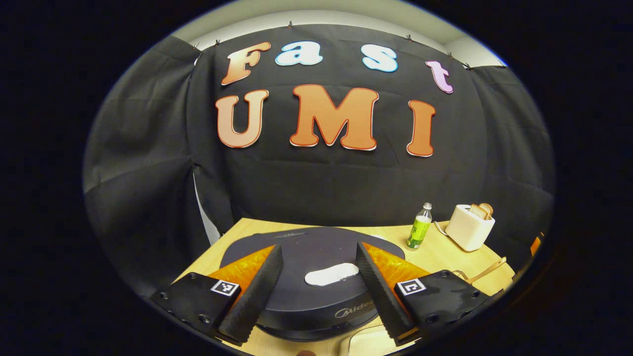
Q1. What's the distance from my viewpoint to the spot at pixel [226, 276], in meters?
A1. 0.080

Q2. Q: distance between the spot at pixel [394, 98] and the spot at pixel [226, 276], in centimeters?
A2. 79.3

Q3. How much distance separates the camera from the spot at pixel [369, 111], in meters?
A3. 0.575

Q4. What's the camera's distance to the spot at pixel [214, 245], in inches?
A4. 18.1

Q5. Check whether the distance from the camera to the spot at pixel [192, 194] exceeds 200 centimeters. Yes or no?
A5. No.

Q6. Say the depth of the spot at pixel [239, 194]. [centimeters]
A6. 78.5

